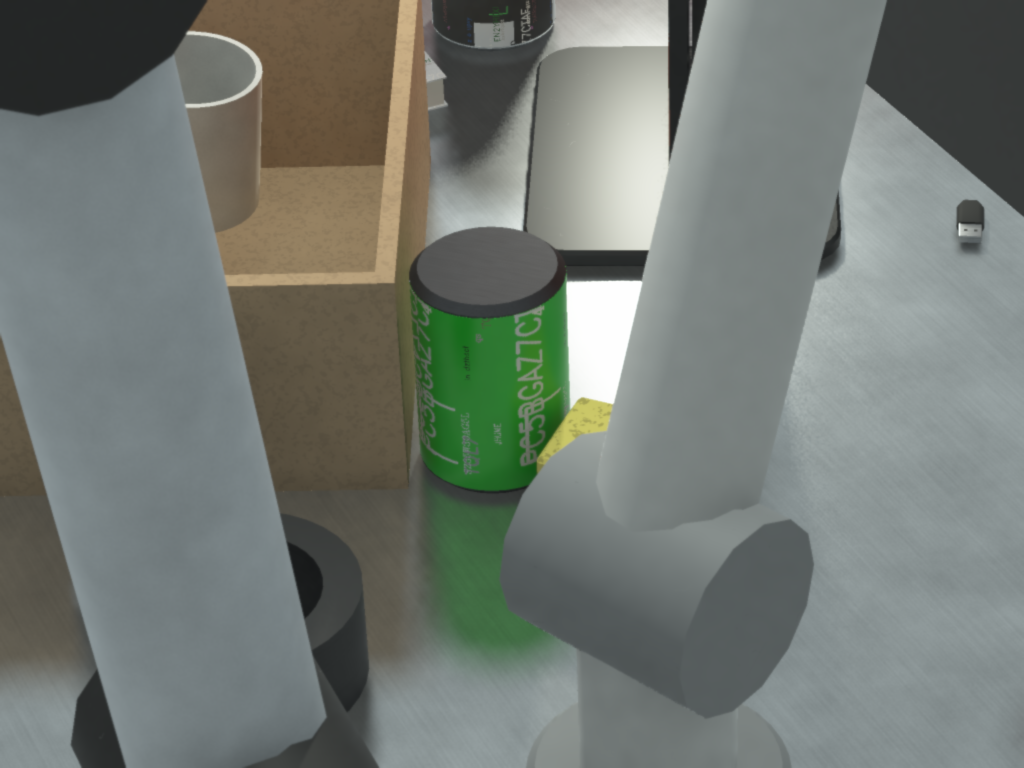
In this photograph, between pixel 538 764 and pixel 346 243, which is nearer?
pixel 538 764

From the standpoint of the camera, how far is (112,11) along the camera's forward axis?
0.883 meters

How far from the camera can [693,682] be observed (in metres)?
1.182

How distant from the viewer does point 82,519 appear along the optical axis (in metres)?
1.017

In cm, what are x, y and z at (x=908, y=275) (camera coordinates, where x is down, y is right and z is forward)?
(-5.7, 20.8, 162.8)

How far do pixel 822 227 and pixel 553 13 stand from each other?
71.4 cm

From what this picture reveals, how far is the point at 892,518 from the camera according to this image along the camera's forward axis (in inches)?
57.63

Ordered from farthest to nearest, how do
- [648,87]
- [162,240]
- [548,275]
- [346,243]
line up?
1. [648,87]
2. [346,243]
3. [548,275]
4. [162,240]

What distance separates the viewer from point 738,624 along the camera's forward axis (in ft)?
3.911

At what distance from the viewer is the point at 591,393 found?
1.553 m

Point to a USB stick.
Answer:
[970,221]

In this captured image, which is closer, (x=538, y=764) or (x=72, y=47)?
(x=72, y=47)

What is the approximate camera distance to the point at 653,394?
3.840 ft

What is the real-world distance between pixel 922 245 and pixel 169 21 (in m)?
0.823

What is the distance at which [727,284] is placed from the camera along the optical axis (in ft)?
3.764

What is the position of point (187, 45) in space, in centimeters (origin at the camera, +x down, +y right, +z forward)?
(-17.4, -16.7, 159.6)

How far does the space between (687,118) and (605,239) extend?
1.641 ft

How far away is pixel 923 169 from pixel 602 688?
0.574 meters
